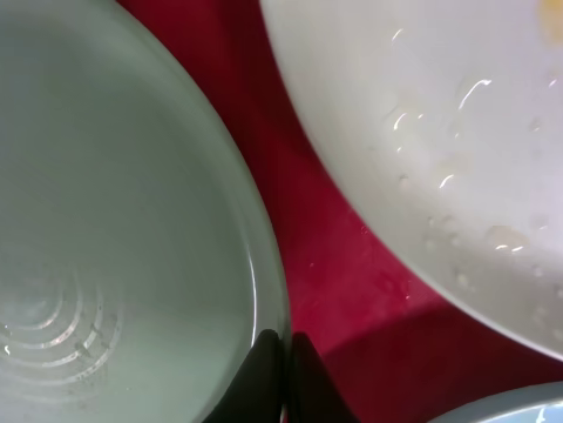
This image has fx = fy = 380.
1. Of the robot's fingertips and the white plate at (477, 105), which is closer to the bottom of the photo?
the robot's fingertips
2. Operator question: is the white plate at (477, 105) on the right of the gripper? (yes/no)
yes
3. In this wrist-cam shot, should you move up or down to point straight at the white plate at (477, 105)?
up
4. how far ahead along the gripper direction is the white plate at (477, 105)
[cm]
1.5
